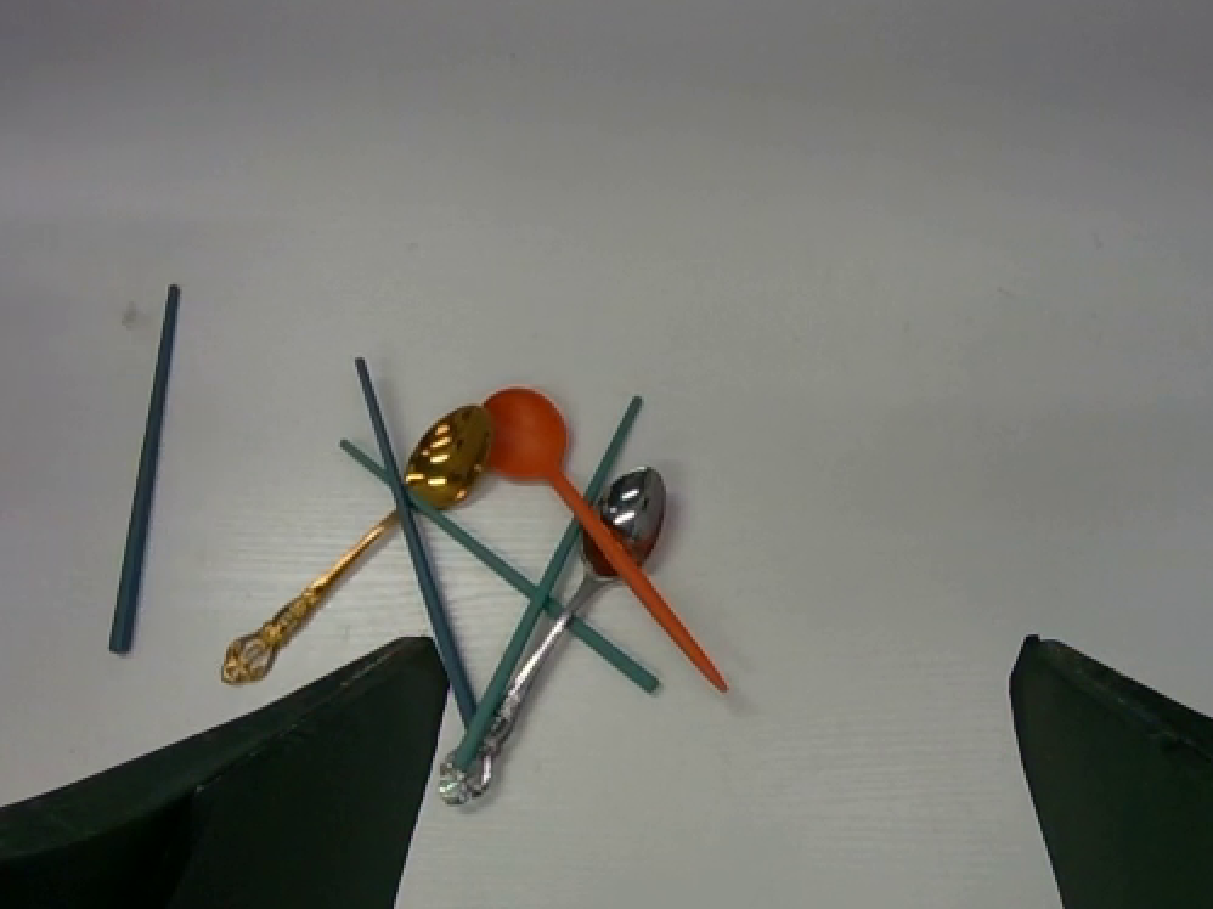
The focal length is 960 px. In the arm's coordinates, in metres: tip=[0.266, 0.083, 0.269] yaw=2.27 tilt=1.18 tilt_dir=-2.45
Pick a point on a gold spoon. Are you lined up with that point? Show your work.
Gold spoon: pixel (443, 455)
Spot straight below the gripper: (721, 779)
Offset right in the picture ~ -0.123 m
Offset up in the picture ~ 0.138 m
Picture right, in the arm's axes = (cos(yaw), sin(yaw)) = (cos(2.27), sin(2.27)) = (-0.644, 0.765)
Picture up, in the arm's axes = (-sin(yaw), cos(yaw)) = (-0.765, -0.644)
Move = offset right * picture right + offset up * picture up = -0.123 * (-0.644, 0.765) + 0.138 * (-0.765, -0.644) = (-0.026, -0.183) m
Goal = tip + move = (0.266, 0.083) + (-0.026, -0.183) = (0.240, -0.100) m
Length of the move = sqrt((-0.026)**2 + (-0.183)**2) = 0.185 m
Lined up (within 0.02 m)? 0.185 >= 0.02, so no
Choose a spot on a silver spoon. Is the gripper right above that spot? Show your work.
Silver spoon: pixel (628, 518)
Spot straight below the gripper: (721, 779)
Offset right in the picture ~ -0.040 m
Offset up in the picture ~ 0.107 m
Picture right, in the arm's axes = (cos(yaw), sin(yaw)) = (cos(2.27), sin(2.27)) = (-0.644, 0.765)
Picture up, in the arm's axes = (-sin(yaw), cos(yaw)) = (-0.765, -0.644)
Move = offset right * picture right + offset up * picture up = -0.040 * (-0.644, 0.765) + 0.107 * (-0.765, -0.644) = (-0.056, -0.100) m
Goal = tip + move = (0.266, 0.083) + (-0.056, -0.100) = (0.210, -0.017) m
Length of the move = sqrt((-0.056)**2 + (-0.100)**2) = 0.115 m
Lined up (within 0.02 m)? 0.115 >= 0.02, so no
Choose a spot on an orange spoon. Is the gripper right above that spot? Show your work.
Orange spoon: pixel (528, 428)
Spot straight below the gripper: (721, 779)
Offset right in the picture ~ -0.087 m
Offset up in the picture ~ 0.154 m
Picture right, in the arm's axes = (cos(yaw), sin(yaw)) = (cos(2.27), sin(2.27)) = (-0.644, 0.765)
Picture up, in the arm's axes = (-sin(yaw), cos(yaw)) = (-0.765, -0.644)
Move = offset right * picture right + offset up * picture up = -0.087 * (-0.644, 0.765) + 0.154 * (-0.765, -0.644) = (-0.062, -0.166) m
Goal = tip + move = (0.266, 0.083) + (-0.062, -0.166) = (0.204, -0.083) m
Length of the move = sqrt((-0.062)**2 + (-0.166)**2) = 0.177 m
Lined up (within 0.02 m)? 0.177 >= 0.02, so no
